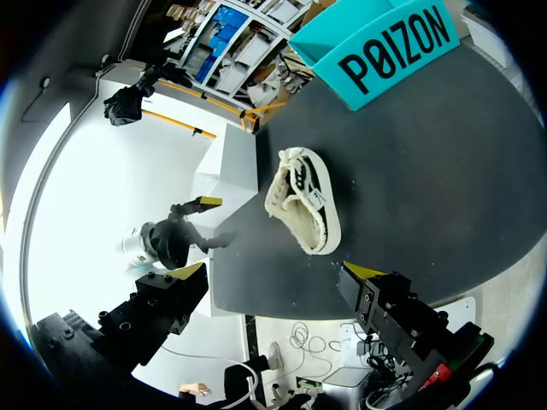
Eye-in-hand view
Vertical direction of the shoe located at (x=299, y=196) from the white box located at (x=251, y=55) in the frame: down
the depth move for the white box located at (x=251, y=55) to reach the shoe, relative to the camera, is closer
